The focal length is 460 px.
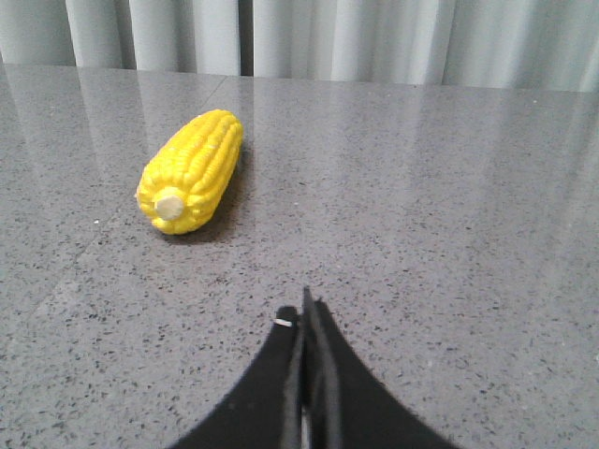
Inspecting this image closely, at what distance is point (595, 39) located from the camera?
2.062 ft

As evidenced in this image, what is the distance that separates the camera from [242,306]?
0.231 meters

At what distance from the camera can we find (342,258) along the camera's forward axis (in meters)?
0.270

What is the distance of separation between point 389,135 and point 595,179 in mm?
182

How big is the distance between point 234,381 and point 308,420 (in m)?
0.101

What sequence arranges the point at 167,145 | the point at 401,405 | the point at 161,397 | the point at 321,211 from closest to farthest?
the point at 401,405 → the point at 161,397 → the point at 167,145 → the point at 321,211

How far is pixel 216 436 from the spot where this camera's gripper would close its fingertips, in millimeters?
54

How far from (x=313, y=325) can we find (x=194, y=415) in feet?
0.335

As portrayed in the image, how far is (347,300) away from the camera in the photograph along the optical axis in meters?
0.237

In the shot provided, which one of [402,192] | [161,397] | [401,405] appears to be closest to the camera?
[401,405]

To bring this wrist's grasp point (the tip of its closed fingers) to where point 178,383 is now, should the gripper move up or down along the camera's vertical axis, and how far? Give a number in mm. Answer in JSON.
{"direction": "down", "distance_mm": 37}

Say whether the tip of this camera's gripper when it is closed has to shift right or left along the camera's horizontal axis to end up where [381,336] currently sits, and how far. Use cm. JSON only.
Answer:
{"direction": "right", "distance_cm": 3.7}

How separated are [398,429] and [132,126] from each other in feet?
1.476

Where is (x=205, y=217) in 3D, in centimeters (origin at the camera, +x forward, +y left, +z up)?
(27.4, 5.4, -0.2)

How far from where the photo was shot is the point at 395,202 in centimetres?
33.7

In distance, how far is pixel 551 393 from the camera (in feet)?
0.626

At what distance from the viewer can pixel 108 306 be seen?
0.744 ft

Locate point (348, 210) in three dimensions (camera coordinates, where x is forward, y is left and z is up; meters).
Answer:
(0.322, -0.036, 0.002)

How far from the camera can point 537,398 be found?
0.617 feet

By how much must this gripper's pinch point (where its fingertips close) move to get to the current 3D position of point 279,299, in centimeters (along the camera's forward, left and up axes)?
(11.9, 1.2, -1.2)

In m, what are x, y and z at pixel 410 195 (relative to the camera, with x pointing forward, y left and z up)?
(0.347, -0.086, 0.013)

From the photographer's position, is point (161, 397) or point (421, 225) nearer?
point (161, 397)

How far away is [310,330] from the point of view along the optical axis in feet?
0.317

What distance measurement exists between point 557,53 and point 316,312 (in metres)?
0.712

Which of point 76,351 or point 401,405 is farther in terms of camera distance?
point 76,351

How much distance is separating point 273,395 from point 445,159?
0.375m

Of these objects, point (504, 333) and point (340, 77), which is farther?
point (340, 77)
